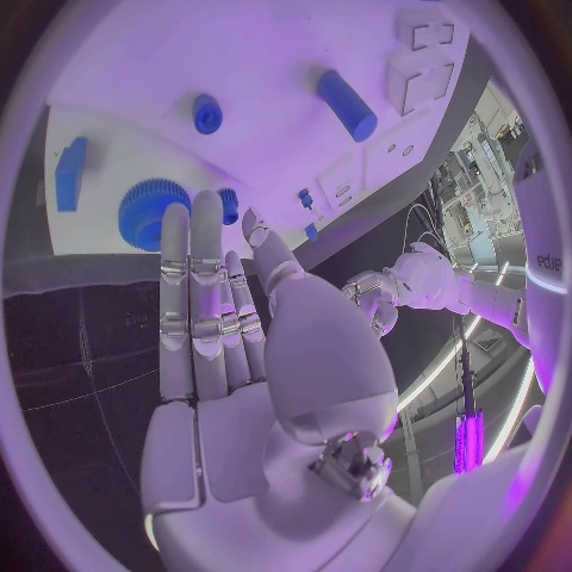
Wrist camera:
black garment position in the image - No black garment in this image.
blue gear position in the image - (x=151, y=211)
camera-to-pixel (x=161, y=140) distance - 2.5 inches.
